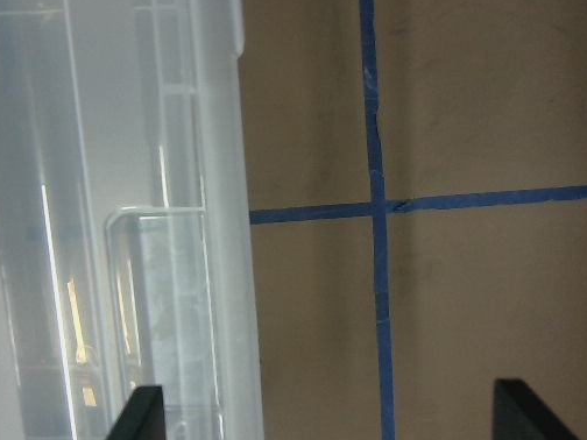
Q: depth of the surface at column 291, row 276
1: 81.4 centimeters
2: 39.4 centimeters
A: 2
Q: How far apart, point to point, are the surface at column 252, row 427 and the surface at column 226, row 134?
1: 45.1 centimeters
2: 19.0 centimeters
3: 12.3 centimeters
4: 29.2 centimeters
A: 3
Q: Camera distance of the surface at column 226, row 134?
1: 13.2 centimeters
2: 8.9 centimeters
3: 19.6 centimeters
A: 3
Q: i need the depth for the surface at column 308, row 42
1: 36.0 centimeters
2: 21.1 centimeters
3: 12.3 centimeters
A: 1
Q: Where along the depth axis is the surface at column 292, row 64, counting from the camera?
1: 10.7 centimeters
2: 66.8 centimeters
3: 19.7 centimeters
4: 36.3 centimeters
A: 4
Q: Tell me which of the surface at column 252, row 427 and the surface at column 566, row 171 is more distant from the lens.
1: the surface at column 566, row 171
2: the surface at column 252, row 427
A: 1
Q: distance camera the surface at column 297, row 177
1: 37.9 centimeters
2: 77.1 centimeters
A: 1
